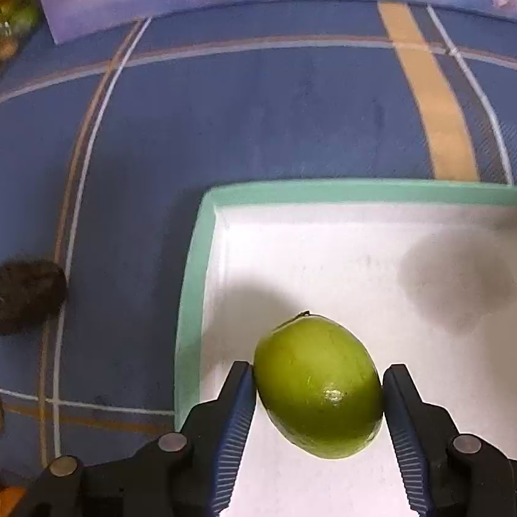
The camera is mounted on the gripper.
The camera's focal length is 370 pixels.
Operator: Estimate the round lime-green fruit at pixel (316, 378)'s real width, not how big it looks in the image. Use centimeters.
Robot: 3.6
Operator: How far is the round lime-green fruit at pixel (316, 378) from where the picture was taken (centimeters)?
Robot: 10.3
